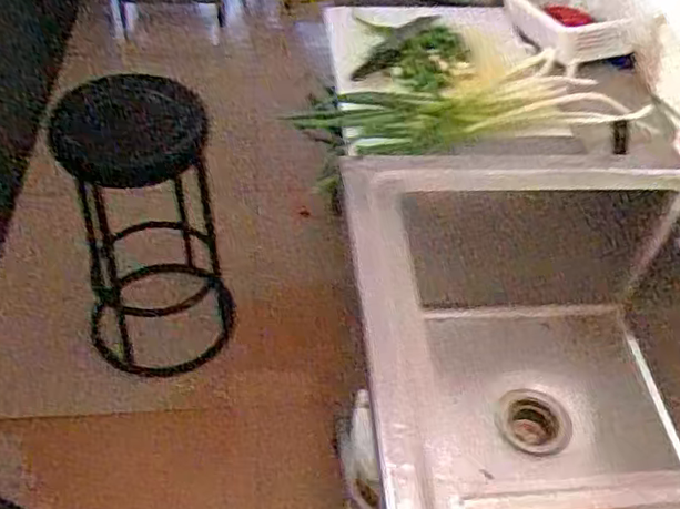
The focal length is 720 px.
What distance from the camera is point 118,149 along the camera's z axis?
1579 mm

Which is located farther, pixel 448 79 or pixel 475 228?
pixel 448 79

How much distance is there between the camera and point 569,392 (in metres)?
1.225

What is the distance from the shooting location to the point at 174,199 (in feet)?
5.671

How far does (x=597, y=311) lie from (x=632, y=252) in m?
0.132

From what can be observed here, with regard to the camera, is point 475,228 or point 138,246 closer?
point 475,228

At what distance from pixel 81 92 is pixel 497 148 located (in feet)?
3.063

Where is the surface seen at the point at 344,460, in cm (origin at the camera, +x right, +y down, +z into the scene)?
(0.9, 41.2, 142.9)

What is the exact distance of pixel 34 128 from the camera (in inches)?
63.35

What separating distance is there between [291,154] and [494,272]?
1.546ft

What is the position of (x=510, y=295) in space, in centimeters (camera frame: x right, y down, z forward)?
(29.2, 7.0, 121.9)

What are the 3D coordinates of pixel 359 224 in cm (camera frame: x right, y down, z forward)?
(3.1, -4.7, 112.4)

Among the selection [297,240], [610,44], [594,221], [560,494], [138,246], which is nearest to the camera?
[560,494]

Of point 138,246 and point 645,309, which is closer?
point 645,309

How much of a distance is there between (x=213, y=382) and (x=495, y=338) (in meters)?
0.833

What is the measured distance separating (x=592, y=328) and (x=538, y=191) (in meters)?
0.306

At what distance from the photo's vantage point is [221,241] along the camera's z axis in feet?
5.663

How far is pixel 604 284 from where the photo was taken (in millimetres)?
1189

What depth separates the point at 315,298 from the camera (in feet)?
5.661

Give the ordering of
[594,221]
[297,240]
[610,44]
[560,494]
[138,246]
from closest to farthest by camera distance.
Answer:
[560,494] → [594,221] → [610,44] → [297,240] → [138,246]

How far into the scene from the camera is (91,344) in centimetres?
181.4

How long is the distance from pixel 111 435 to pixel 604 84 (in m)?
1.402

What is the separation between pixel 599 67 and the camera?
1361 mm
